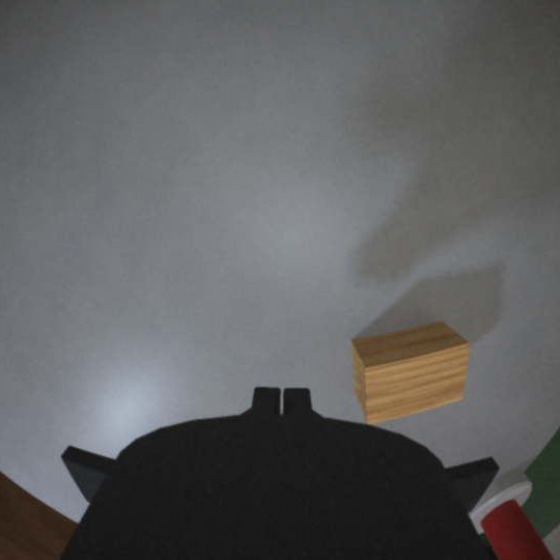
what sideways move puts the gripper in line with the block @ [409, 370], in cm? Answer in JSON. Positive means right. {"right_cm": 5.6}
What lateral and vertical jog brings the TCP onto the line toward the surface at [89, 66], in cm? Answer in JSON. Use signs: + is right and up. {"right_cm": -10.7, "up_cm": 16.1}
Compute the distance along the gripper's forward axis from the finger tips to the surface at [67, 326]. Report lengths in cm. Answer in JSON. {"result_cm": 3.8}
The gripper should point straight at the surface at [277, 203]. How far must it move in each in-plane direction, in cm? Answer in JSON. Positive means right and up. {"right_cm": -0.2, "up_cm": 7.4}
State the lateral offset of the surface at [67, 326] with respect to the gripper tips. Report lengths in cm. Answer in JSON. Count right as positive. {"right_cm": -13.0}
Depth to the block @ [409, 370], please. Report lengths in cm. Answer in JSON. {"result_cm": 12.2}
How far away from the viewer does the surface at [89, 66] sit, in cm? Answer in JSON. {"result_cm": 11.0}
